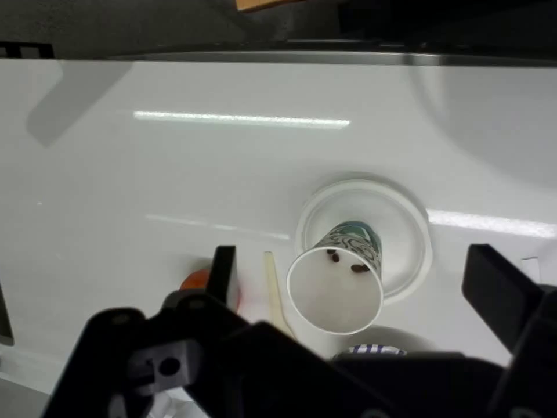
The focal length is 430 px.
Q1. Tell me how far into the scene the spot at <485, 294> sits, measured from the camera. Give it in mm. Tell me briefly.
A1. The z-distance from the camera to the spot at <485, 294> is 147 mm.

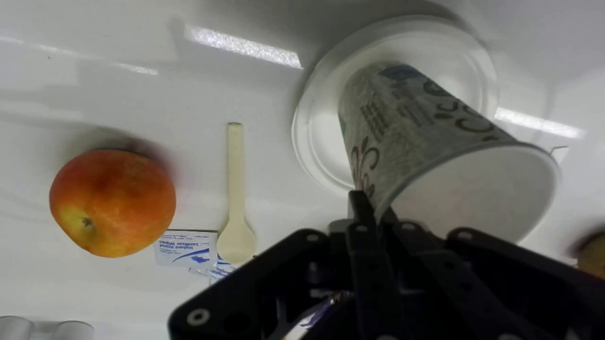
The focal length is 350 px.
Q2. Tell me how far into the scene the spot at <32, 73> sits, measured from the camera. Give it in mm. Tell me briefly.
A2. The z-distance from the camera to the spot at <32, 73> is 218 mm.

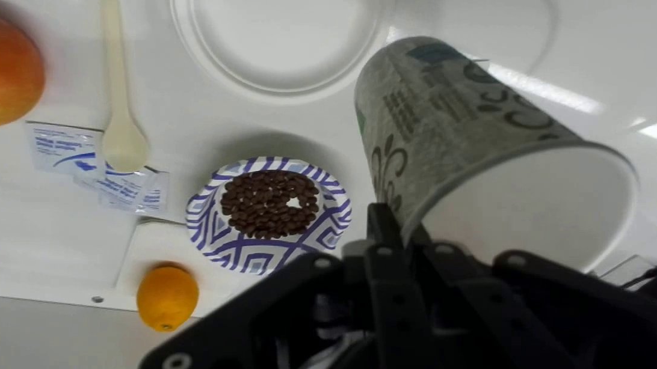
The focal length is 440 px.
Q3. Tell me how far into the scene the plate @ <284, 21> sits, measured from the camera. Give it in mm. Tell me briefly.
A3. The z-distance from the camera to the plate @ <284, 21> is 312 mm.

